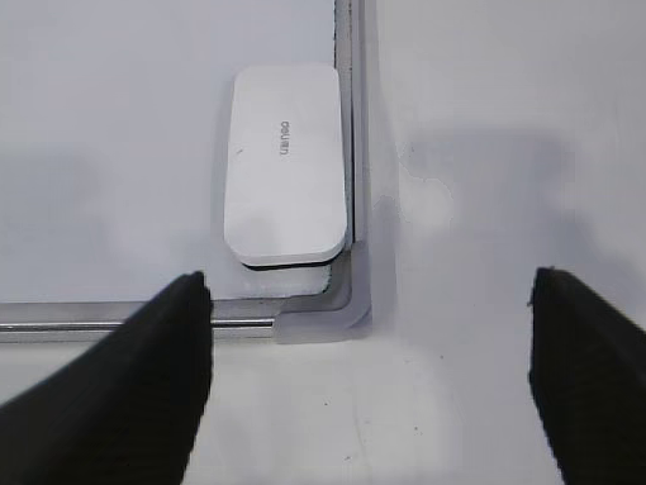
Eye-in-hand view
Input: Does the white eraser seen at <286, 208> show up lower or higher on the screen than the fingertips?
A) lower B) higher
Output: B) higher
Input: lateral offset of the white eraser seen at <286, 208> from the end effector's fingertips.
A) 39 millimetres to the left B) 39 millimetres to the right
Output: A) 39 millimetres to the left
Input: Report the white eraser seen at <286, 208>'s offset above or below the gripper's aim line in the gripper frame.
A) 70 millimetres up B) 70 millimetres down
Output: B) 70 millimetres down
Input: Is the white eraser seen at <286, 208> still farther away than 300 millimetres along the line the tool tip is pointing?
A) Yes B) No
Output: B) No
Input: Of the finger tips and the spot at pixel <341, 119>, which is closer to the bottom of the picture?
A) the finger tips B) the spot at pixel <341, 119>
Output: A) the finger tips
